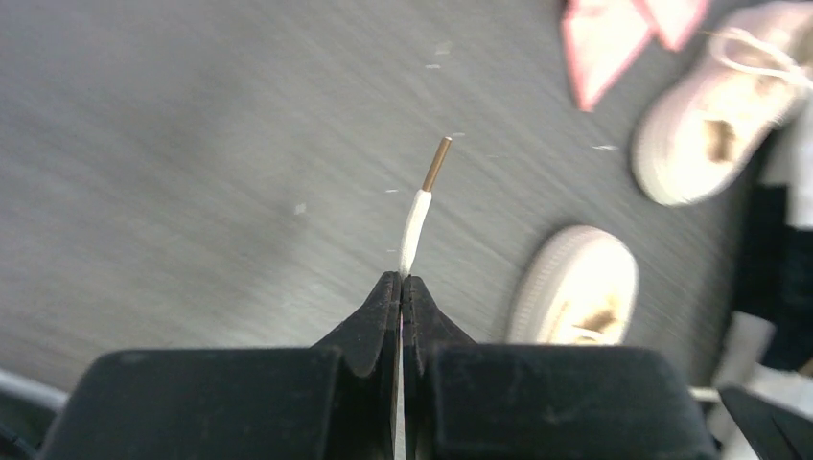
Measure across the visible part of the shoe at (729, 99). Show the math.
Actual span ~ 9.3 cm
Edge pixels: (694, 68), (768, 132)
Span in pixels = sqrt((768 - 694)**2 + (132 - 68)**2) = 98 px
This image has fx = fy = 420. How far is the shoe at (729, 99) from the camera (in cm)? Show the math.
Distance from the camera = focal length * actual span / span in pixels = 420 * 9.3 / 98 = 39.9 cm
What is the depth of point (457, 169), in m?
0.334
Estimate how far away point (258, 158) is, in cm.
27.8
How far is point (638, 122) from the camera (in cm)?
40.3
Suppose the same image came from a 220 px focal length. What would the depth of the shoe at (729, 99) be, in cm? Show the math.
Distance from the camera = focal length * actual span / span in pixels = 220 * 9.3 / 98 = 20.9 cm
